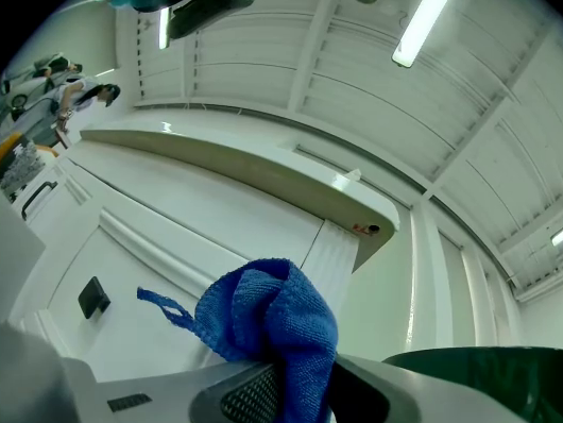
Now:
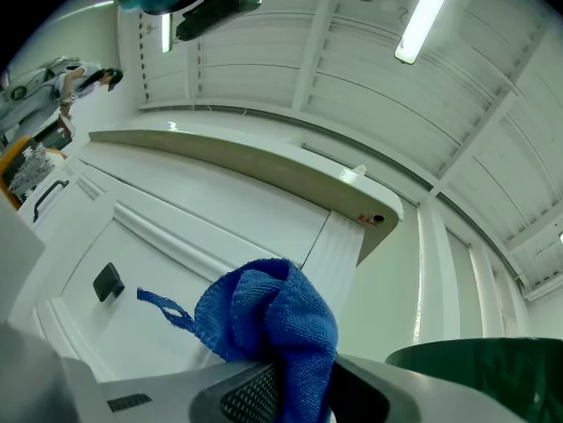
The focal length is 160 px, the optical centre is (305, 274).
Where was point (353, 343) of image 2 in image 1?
[350, 346]
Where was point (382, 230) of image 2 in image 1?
[378, 239]
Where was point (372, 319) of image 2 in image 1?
[365, 322]
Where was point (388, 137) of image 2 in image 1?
[382, 140]
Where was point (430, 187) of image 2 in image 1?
[424, 190]
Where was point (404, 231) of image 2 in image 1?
[397, 233]
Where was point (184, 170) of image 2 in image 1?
[172, 174]
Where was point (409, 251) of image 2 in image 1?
[402, 253]
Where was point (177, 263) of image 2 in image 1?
[164, 276]
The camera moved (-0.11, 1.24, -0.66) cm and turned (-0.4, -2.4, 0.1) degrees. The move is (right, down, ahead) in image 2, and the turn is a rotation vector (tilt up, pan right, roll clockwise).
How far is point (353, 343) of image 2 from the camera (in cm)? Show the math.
Match in image 1: (350, 346)
Lens distortion: small
Corrected for the turn = (350, 346) rotated by (0.4, 2.4, -0.1) degrees = (357, 345)
Shift in x = 357 - 353 = 4 px, too small to triangulate
Estimated depth ≈ 82.4 cm
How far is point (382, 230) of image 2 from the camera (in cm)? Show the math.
Match in image 1: (378, 239)
Lens distortion: too large to triangulate
Estimated depth ≈ 19.5 cm
